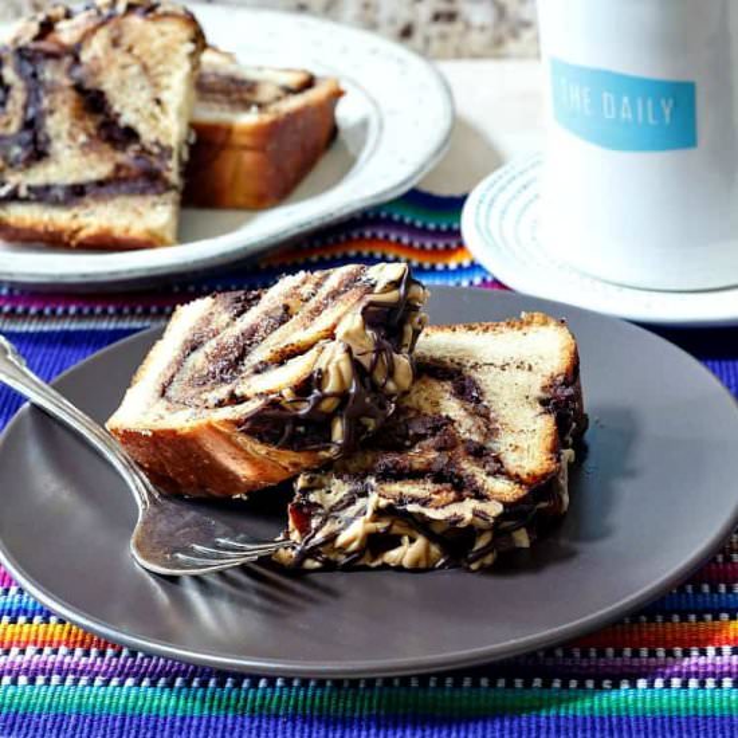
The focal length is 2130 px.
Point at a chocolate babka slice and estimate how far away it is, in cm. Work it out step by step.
Position in the image: (271, 379)
Opposite edges: (129, 451), (424, 301)
Span in pixels = sqrt((424 - 129)^2 + (451 - 301)^2) = 331 px
Physical span ≈ 10.2 cm
Distance from the camera = focal length * physical span / span in pixels = 2130 * 10.2 / 331 = 65.6 cm
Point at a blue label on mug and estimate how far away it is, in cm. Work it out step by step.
Position in the image: (624, 109)
Opposite edges: (553, 91), (695, 126)
Span in pixels = sqrt((695 - 553)^2 + (126 - 91)^2) = 146 px
Physical span ≈ 5.1 cm
Distance from the camera = focal length * physical span / span in pixels = 2130 * 5.1 / 146 = 74.4 cm
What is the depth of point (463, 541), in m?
0.619
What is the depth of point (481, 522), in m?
0.609
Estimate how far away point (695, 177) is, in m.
0.747
